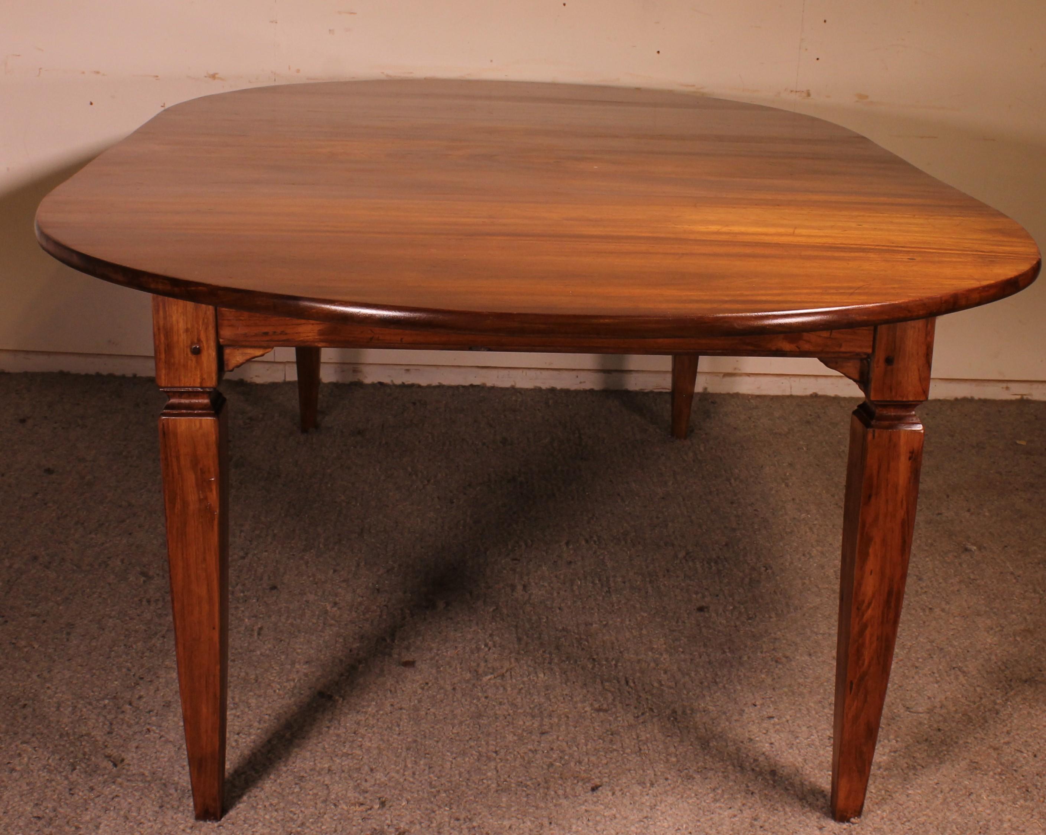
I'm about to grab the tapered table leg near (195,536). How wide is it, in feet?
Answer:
0.2 ft
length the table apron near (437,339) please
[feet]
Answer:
2.6 ft
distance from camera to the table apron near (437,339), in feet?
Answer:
6.0 ft
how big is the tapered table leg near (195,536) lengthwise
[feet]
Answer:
2.2 ft
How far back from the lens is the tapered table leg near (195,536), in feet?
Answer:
6.5 ft
